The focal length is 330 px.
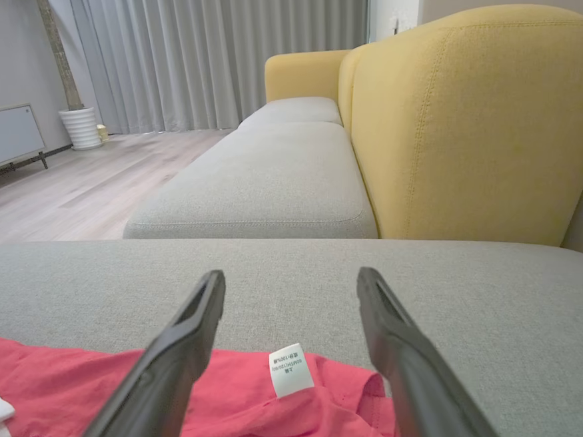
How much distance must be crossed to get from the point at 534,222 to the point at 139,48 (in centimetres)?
414.8

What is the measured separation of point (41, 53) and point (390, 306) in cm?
408.2

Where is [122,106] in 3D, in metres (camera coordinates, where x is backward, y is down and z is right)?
(-3.939, -1.308, -1.992)

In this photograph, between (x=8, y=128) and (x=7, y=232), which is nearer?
(x=7, y=232)

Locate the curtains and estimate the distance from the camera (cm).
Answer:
(219,53), 360.9 cm

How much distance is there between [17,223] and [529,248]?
6.931ft

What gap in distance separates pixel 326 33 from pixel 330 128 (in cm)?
251.0

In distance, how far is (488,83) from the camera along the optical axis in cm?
49.2

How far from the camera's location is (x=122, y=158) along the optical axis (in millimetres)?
2847

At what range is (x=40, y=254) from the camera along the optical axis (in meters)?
0.515

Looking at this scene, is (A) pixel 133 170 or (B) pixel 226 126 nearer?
(A) pixel 133 170

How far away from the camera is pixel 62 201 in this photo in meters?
1.907

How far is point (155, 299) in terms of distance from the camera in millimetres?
366

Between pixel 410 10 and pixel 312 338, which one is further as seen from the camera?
pixel 410 10

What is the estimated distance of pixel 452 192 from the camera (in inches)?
21.96

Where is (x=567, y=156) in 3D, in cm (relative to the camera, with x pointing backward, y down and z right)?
(-51.7, -9.7, 43.0)

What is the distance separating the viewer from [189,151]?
2.894m

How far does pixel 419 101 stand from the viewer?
1.767 feet
